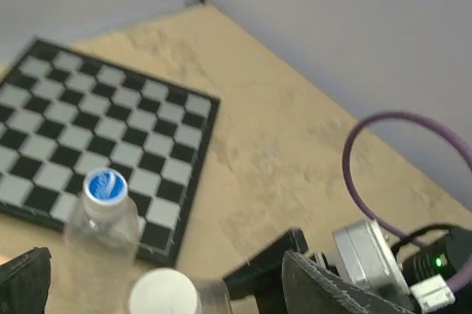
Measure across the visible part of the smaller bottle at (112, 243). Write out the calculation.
Real size: about 5.8 cm
Edge pixels: (66, 243), (139, 243)
Apparent size = 139 - 66 = 73 px
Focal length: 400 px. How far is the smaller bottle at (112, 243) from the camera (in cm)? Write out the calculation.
Depth = focal length * real size / apparent size = 400 * 5.8 / 73 = 31.8 cm
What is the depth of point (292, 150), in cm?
65.4
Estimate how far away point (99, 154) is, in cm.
53.2
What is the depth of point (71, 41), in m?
0.690
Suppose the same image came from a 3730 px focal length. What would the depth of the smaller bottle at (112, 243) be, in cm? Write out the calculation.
Depth = focal length * real size / apparent size = 3730 * 5.8 / 73 = 296.4 cm
